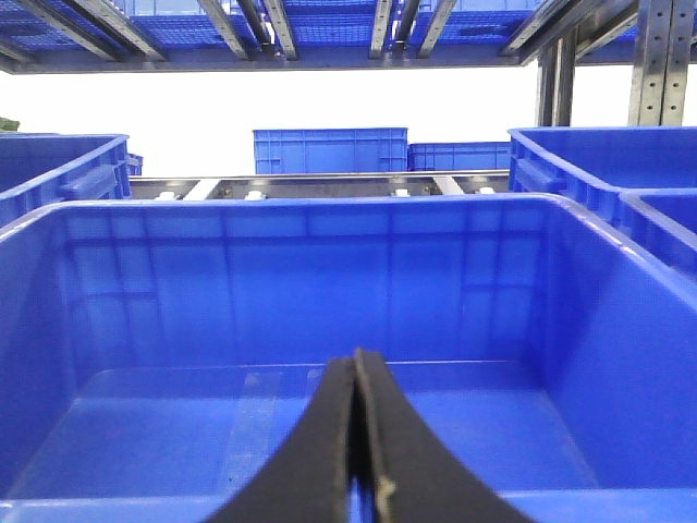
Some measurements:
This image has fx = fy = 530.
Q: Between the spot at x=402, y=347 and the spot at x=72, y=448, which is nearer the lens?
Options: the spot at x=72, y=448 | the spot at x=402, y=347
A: the spot at x=72, y=448
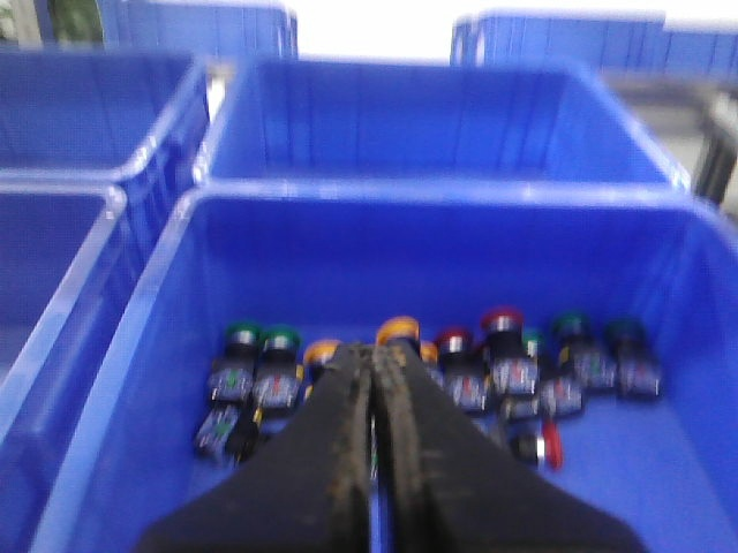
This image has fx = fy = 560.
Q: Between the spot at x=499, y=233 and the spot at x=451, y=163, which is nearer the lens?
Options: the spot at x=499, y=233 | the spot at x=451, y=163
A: the spot at x=499, y=233
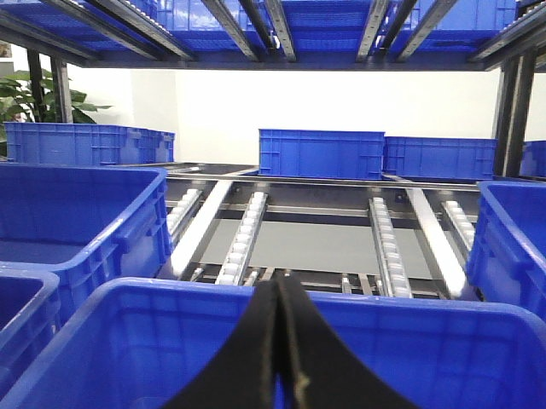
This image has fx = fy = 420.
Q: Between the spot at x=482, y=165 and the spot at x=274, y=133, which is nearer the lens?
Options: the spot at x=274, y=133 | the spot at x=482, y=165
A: the spot at x=274, y=133
